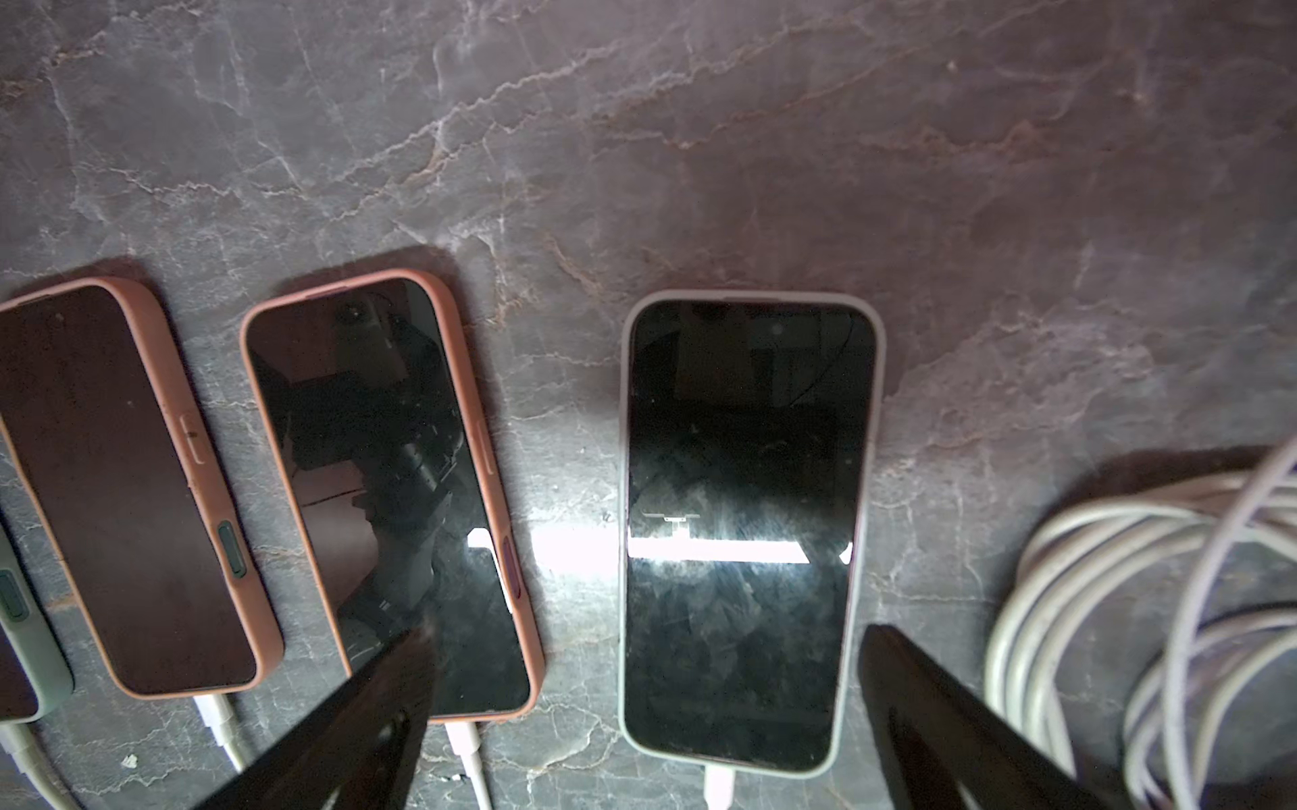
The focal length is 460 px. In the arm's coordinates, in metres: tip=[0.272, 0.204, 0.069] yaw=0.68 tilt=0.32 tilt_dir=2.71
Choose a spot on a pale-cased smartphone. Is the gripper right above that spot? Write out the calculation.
Pale-cased smartphone: at (101, 420)
Spot straight below the gripper: (667, 534)
Error right in the image ≈ -0.211 m
Error up in the image ≈ 0.029 m
Image right, in the arm's axes = (cos(yaw), sin(yaw)) = (cos(0.68), sin(0.68)) = (0.778, 0.629)
Image up, in the arm's axes = (-sin(yaw), cos(yaw)) = (-0.629, 0.778)
Move = error right × image right + error up × image up = -0.211 × (0.778, 0.629) + 0.029 × (-0.629, 0.778) = (-0.182, -0.110) m
New position = tip + move = (0.272, 0.204) + (-0.182, -0.110) = (0.090, 0.094) m
Length of the move = √((-0.182)² + (-0.110)²) = 0.213 m
Lined up (within 0.02 m)? 0.213 ≥ 0.02, so no
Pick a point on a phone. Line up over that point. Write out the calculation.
Phone: at (353, 349)
Spot straight below the gripper: (667, 534)
Error right in the image ≈ -0.104 m
Error up in the image ≈ 0.054 m
Image right, in the arm's axes = (cos(yaw), sin(yaw)) = (cos(0.68), sin(0.68)) = (0.778, 0.629)
Image up, in the arm's axes = (-sin(yaw), cos(yaw)) = (-0.629, 0.778)
Move = error right × image right + error up × image up = -0.104 × (0.778, 0.629) + 0.054 × (-0.629, 0.778) = (-0.115, -0.023) m
New position = tip + move = (0.272, 0.204) + (-0.115, -0.023) = (0.157, 0.181) m
Length of the move = √((-0.115)² + (-0.023)²) = 0.117 m
Lined up to begin with (within 0.02 m)? 0.117 ≥ 0.02, so no
